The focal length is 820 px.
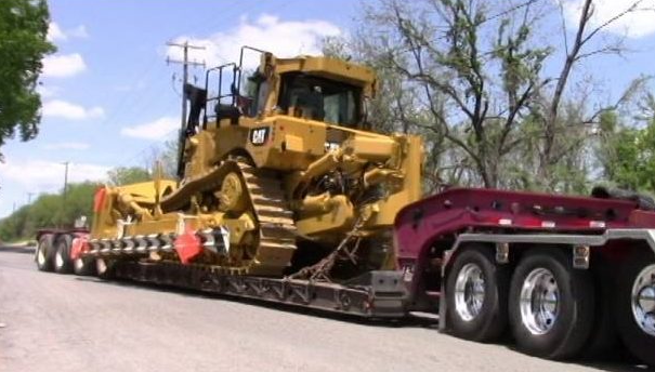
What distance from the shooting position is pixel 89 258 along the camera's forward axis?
20.0 m

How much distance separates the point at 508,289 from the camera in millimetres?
9318

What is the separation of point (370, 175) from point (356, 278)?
181cm

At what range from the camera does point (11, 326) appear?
1019cm

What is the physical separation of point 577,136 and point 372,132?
1476 centimetres

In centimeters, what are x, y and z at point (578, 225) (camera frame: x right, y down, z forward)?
(317, 50, 1034)

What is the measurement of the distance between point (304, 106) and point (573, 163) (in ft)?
62.9

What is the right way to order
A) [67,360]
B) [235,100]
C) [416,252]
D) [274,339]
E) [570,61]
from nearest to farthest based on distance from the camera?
[67,360] → [274,339] → [416,252] → [235,100] → [570,61]

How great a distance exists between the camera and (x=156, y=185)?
1756 cm

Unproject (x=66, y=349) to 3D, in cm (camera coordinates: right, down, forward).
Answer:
(-265, 166, 827)

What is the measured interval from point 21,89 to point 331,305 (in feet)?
18.9

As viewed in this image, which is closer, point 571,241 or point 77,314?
point 571,241

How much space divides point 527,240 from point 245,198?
6.14 meters

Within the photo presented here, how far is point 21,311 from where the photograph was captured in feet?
38.1

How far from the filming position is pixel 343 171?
13.3 m

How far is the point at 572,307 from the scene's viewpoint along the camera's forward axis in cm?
821

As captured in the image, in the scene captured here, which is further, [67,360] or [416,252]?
[416,252]

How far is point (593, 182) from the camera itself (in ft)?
97.1

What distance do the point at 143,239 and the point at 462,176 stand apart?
621 inches

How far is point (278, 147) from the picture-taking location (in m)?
13.2

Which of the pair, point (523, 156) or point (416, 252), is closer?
point (416, 252)

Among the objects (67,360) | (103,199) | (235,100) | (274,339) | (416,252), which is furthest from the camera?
(103,199)

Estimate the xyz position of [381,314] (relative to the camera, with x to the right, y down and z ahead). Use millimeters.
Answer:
(720, 1707, 10873)
